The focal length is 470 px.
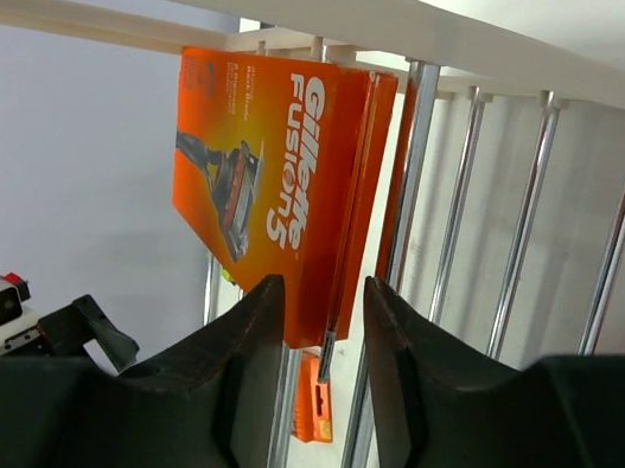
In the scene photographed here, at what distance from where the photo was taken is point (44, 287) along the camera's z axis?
78.0 cm

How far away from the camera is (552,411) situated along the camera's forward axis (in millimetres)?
33

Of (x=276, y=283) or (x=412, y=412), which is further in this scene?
(x=276, y=283)

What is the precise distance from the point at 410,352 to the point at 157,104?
78.7cm

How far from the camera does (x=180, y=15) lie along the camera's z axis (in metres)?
0.76

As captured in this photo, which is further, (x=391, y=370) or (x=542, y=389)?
(x=391, y=370)

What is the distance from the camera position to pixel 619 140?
0.27 m

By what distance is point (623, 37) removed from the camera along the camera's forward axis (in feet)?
0.86

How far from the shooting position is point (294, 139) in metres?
0.16

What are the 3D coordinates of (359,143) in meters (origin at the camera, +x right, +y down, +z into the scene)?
(0.015, -0.028, 0.146)

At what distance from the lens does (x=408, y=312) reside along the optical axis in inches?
4.11

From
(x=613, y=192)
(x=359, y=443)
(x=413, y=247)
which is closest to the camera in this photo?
(x=359, y=443)

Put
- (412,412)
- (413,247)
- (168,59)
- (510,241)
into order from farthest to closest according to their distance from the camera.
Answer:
(168,59)
(413,247)
(510,241)
(412,412)

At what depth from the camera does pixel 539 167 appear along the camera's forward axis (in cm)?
30.3

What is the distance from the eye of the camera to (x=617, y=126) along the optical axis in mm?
270

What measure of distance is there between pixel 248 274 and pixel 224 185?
0.169 ft

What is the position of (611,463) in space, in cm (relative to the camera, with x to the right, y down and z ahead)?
(1.9, 1.5, 2.9)

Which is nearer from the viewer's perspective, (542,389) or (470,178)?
(542,389)

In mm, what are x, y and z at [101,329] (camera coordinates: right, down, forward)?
(-237, 108, 533)

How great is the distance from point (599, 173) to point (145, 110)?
27.24 inches

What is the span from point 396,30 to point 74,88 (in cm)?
71.7

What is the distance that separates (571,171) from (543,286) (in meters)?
0.08

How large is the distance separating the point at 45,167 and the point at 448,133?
630mm
